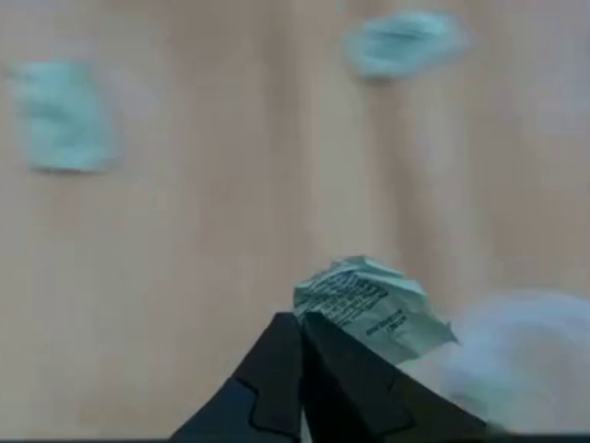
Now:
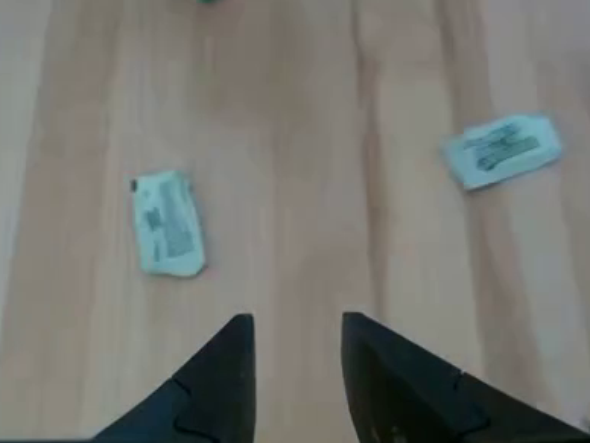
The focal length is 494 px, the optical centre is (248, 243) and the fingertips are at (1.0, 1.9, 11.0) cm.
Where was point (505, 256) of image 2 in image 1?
[411, 145]
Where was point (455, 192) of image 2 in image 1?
[364, 83]
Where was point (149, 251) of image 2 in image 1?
[40, 144]
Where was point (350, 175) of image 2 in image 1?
[257, 66]
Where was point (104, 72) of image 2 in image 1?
out of view
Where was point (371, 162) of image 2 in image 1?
[279, 52]
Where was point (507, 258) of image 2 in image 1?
[413, 146]
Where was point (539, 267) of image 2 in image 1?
[442, 155]
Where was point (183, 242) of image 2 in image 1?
[81, 136]
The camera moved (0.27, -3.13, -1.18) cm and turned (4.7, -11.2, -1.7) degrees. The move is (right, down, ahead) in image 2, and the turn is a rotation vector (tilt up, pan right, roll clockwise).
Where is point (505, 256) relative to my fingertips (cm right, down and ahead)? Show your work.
In image 1: (411, 145)
Lens distortion: small
Corrected for the turn = (411, 145) rotated by (-4.7, 11.2, 1.7) degrees = (527, 186)
Shift in y = 186 − 256 = -70 px
Pixels from centre = 186 − 243 = -57 px
Depth = (focal length × move down − pixels from centre × move ahead) / shift = (494 × (-3.13) − (-57) × (-1.18)) / (-70) = (-1546.22 − 67.26) / (-70) = -1613.48 / (-70) = 23.0 cm
Right of the camera = (x − centre x) × depth / focal length = (505 − 248) × 23.0 / 494 = 12.0 cm
Down from the camera = (y − centre y) × depth / focal length = (256 − 243) × 23.0 / 494 = 0.6 cm
From the fingertips = (right, down, depth) − fingertips = (12.0, 0.6, 23.0) − (1.0, 1.9, 11.0) = (11.0, -1.3, 12.0) cm
If I closed now, would that point be between the fingertips? no
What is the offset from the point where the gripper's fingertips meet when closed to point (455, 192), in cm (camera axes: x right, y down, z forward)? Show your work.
In image 1: (364, 83)
Lens distortion: small
Corrected for the turn = (364, 83) rotated by (-4.7, 11.2, 1.7) degrees = (473, 123)
Shift in y = 123 − 192 = -69 px
Pixels from centre = 123 − 243 = -120 px
Depth = (focal length × move down − pixels from centre × move ahead) / shift = (494 × (-3.13) − (-120) × (-1.18)) / (-69) = (-1546.22 − 141.6) / (-69) = -1687.82 / (-69) = 24.5 cm
Right of the camera = (x − centre x) × depth / focal length = (455 − 248) × 24.5 / 494 = 10.3 cm
Down from the camera = (y − centre y) × depth / focal length = (192 − 243) × 24.5 / 494 = -2.5 cm
From the fingertips = (right, down, depth) − fingertips = (10.3, -2.5, 24.5) − (1.0, 1.9, 11.0) = (9.3, -4.4, 13.5) cm
If I closed now, would that point be between the fingertips? no
